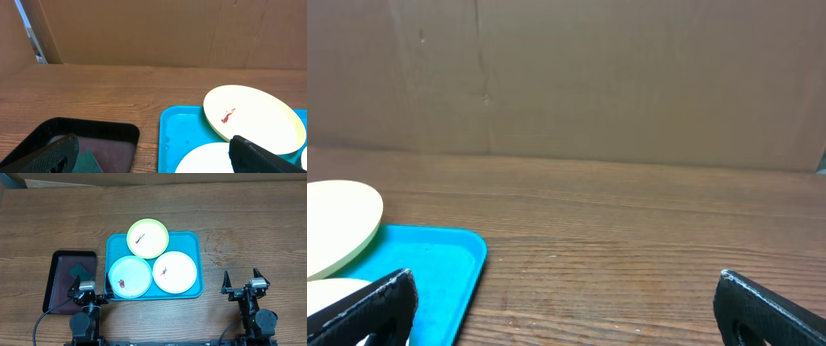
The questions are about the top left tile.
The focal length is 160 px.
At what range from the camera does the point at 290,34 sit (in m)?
0.51

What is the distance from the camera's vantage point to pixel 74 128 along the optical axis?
11.94 inches

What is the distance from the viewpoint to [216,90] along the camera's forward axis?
382mm

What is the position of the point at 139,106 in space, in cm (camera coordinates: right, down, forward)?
(-3.7, 5.0, 39.9)

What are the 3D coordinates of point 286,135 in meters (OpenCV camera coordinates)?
(0.251, 0.091, 0.291)

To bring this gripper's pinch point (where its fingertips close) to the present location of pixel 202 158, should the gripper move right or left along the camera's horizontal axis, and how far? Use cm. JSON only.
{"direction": "right", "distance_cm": 8.2}

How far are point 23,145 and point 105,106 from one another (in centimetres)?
18.0

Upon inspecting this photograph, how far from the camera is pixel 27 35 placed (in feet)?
2.04

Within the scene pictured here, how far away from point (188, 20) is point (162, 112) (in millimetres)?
344

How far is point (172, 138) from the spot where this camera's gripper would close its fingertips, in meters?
0.22

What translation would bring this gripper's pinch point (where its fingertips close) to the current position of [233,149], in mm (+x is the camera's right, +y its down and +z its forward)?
(48, 3, -4)

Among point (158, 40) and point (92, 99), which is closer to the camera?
point (92, 99)

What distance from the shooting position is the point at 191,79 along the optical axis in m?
0.52

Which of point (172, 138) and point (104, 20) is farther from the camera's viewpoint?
point (104, 20)

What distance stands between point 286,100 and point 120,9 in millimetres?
569

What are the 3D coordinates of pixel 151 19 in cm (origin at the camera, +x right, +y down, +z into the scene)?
(-0.9, -23.2, 53.4)

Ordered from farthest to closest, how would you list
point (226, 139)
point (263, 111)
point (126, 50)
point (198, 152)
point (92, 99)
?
point (126, 50) → point (92, 99) → point (263, 111) → point (226, 139) → point (198, 152)

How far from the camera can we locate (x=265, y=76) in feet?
1.76

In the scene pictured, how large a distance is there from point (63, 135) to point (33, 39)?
53.0 cm

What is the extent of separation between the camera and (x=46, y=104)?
1.345ft

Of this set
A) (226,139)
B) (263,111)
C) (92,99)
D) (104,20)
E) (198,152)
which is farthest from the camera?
(104,20)

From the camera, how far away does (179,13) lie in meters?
0.51

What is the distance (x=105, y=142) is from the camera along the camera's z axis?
0.30 m

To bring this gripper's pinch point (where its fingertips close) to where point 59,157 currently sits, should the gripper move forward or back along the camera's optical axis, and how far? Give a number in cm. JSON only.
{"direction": "back", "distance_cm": 1.9}

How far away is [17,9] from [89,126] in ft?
1.96

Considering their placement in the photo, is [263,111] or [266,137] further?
[263,111]

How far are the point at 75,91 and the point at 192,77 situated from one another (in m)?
0.38
